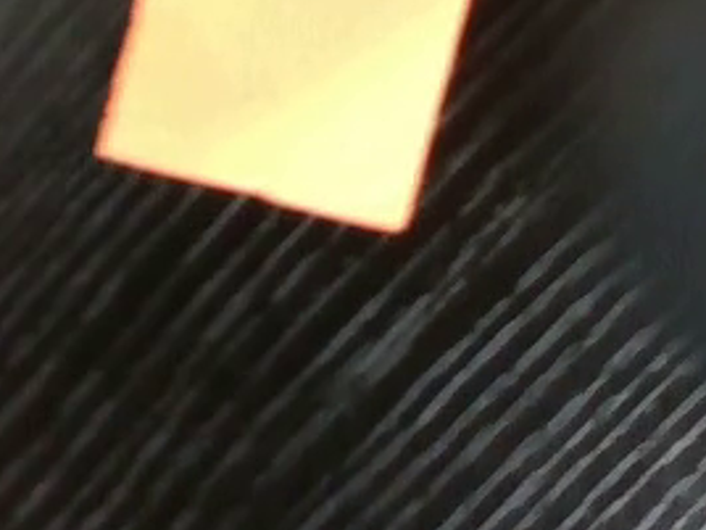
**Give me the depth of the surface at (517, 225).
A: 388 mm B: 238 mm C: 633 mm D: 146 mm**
B

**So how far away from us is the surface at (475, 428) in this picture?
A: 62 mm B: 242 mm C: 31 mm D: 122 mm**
B

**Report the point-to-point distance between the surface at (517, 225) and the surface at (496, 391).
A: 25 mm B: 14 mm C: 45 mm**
A

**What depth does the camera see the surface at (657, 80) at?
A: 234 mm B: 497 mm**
A

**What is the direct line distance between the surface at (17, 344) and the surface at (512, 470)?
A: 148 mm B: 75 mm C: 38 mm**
A

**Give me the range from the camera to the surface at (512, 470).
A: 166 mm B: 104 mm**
B

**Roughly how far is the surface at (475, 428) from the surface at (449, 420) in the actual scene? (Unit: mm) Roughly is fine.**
4 mm.

